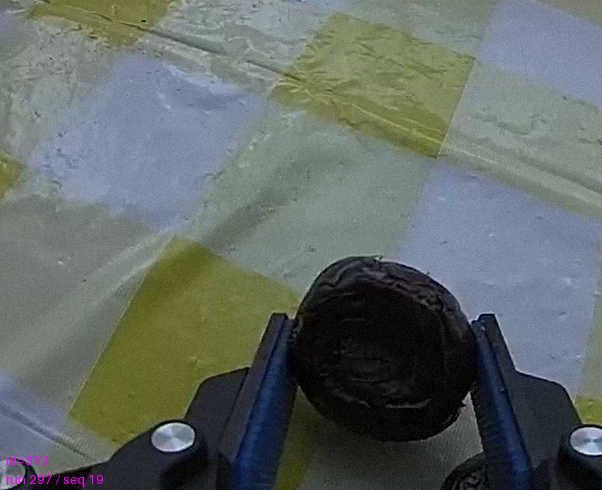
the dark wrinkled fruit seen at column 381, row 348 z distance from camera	11 cm
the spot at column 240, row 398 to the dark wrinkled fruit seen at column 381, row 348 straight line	3 cm
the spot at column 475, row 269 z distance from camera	15 cm
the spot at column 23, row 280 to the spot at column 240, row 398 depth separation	5 cm
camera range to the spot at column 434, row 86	19 cm
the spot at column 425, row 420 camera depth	11 cm
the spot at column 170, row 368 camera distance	14 cm
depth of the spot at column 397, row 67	19 cm
